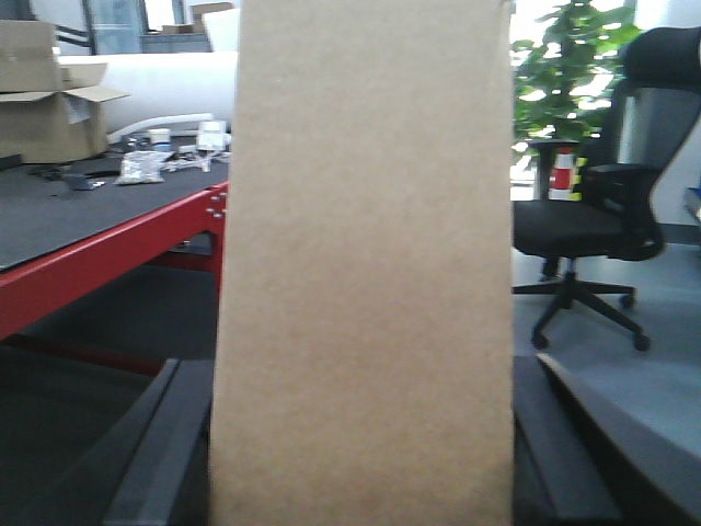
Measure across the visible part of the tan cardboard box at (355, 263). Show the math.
Actual size ≈ 4.5 cm
Edge pixels: (225, 263), (509, 263)
Apparent size = 509 - 225 = 284 px
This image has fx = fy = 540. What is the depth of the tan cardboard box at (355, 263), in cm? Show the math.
Distance from the camera = focal length * actual size / apparent size = 540 * 4.5 / 284 = 8.6 cm
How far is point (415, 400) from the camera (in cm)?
8.6
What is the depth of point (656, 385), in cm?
193.0
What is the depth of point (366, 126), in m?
0.088
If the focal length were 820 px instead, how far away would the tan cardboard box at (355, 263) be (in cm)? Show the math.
Distance from the camera = focal length * actual size / apparent size = 820 * 4.5 / 284 = 13.0 cm
